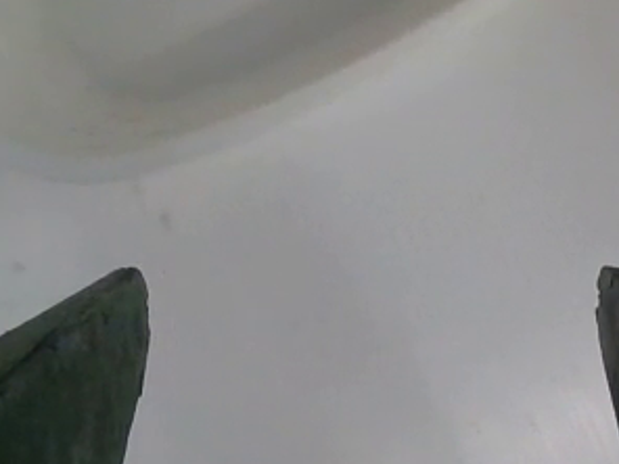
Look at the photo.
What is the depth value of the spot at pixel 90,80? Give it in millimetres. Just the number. 352
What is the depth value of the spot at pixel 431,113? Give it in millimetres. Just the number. 346
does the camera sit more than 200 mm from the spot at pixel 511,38 yes
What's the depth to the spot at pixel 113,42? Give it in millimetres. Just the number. 351
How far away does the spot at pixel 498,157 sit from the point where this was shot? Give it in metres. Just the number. 0.346
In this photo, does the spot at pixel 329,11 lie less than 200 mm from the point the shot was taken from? no
